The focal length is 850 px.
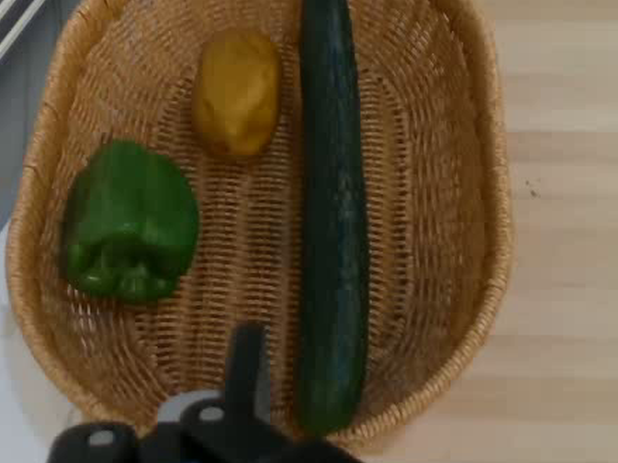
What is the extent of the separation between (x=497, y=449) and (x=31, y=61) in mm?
586

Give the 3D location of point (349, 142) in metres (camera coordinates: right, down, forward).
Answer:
(0.024, -0.052, 0.493)

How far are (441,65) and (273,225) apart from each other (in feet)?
0.495

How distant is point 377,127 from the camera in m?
0.554

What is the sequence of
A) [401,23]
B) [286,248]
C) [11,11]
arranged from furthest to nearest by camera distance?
1. [11,11]
2. [401,23]
3. [286,248]

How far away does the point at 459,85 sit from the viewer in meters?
0.522

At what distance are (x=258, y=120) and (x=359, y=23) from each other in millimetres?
126

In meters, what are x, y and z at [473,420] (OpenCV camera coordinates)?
(0.088, 0.101, 0.465)

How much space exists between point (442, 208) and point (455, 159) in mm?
32

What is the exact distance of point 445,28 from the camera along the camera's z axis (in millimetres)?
535

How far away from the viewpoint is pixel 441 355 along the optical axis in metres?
0.434

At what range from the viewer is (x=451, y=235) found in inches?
19.77

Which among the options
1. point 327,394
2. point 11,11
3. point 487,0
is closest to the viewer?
point 327,394

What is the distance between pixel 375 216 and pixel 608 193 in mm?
146

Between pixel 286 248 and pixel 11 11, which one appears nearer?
pixel 286 248

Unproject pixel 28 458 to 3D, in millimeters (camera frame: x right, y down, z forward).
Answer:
(-152, 123, 468)

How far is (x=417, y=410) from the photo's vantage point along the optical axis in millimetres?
407

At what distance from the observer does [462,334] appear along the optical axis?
0.424m

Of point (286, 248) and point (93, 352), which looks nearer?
point (93, 352)

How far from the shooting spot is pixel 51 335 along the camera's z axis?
1.444 ft

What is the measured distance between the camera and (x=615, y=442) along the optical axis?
457 mm

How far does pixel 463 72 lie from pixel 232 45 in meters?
0.142
